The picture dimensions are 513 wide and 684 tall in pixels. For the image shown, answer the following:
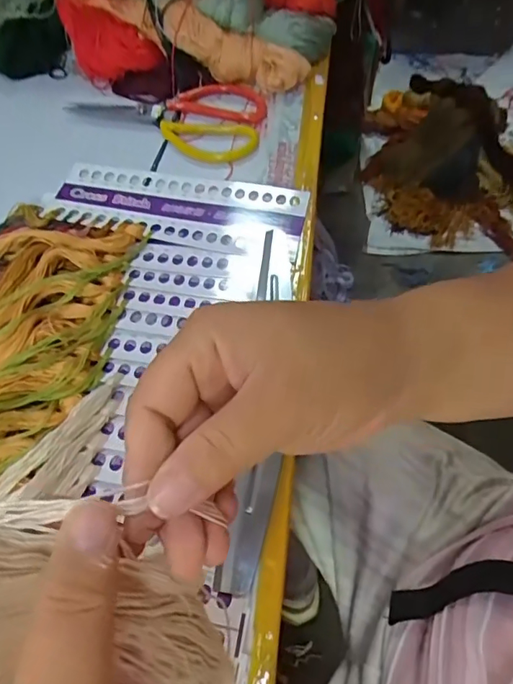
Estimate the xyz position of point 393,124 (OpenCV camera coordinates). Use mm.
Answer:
(363, -575, 1340)

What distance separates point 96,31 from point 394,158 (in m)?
0.911

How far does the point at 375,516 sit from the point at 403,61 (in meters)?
1.418

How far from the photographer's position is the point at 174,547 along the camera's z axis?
169mm

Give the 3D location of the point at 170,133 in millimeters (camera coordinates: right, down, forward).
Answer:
(-89, -217, 526)

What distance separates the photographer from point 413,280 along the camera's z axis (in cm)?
115.9

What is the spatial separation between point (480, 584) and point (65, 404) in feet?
0.992

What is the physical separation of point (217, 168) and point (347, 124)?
584 millimetres

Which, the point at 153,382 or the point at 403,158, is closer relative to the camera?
the point at 153,382

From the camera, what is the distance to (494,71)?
1409 mm

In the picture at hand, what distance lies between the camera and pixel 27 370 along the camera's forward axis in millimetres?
379

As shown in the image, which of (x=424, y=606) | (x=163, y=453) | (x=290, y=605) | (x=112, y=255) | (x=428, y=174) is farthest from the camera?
(x=428, y=174)

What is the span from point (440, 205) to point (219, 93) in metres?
0.797

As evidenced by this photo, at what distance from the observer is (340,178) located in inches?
46.88

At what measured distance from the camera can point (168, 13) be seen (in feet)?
1.767

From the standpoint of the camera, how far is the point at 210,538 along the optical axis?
18.2 cm

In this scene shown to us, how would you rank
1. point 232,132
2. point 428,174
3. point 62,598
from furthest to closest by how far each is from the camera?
point 428,174 → point 232,132 → point 62,598

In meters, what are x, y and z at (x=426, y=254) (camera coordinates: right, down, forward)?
(0.397, -0.204, 1.181)

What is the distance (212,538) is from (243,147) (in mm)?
431

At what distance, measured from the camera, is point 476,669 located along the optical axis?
0.935ft

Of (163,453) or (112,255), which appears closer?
(163,453)

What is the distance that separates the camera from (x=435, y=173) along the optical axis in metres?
1.220

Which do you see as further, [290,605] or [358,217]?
[358,217]
